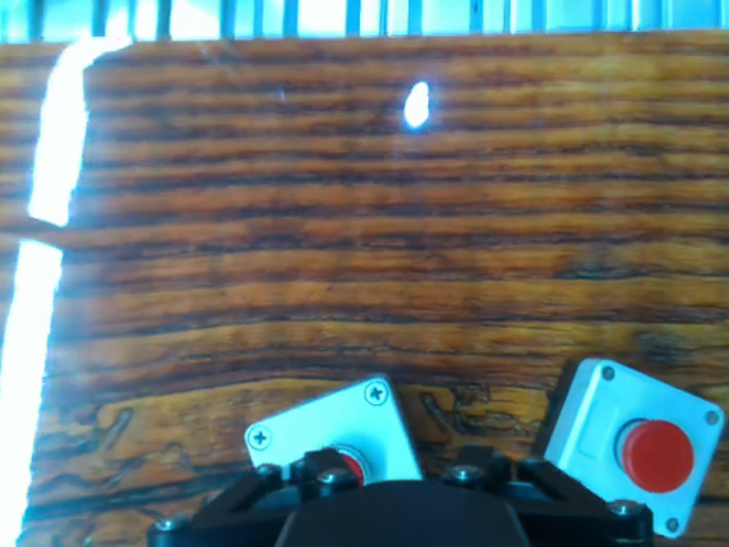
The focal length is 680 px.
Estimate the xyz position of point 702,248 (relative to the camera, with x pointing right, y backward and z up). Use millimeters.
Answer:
(213, -421, 16)

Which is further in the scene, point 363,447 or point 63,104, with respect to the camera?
point 63,104

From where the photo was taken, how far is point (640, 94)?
0.43 m

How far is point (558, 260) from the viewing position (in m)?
0.42

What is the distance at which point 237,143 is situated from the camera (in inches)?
17.24

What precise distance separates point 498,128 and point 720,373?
20.6cm

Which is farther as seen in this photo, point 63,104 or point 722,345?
point 63,104

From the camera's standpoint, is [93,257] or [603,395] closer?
[603,395]

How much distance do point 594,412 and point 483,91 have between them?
0.21 metres

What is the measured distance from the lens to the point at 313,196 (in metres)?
0.43

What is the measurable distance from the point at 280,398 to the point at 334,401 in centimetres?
9.3

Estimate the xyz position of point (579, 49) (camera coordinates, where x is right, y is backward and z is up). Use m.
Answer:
(0.139, -0.435, 0.145)

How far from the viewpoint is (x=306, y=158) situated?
436 millimetres

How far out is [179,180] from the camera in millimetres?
437

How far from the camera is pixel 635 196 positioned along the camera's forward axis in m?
0.42

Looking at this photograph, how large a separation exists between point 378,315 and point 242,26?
0.20 meters

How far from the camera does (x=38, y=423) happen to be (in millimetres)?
427
